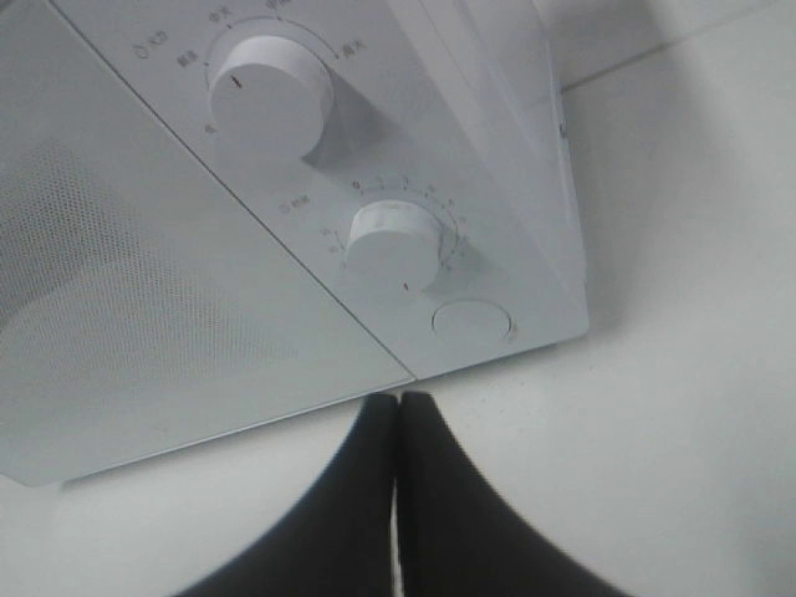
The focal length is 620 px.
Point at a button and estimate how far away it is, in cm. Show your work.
Location: (473, 321)
Endpoints: (432, 326), (513, 326)
Size in pixels = 513 - 432 = 81 px
Actual size ≈ 3.7 cm
Distance = focal length · actual size / size in pixels = 620 · 3.7 / 81 = 28.3 cm
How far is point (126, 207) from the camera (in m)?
0.248
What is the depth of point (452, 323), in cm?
28.5
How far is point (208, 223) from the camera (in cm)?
25.1
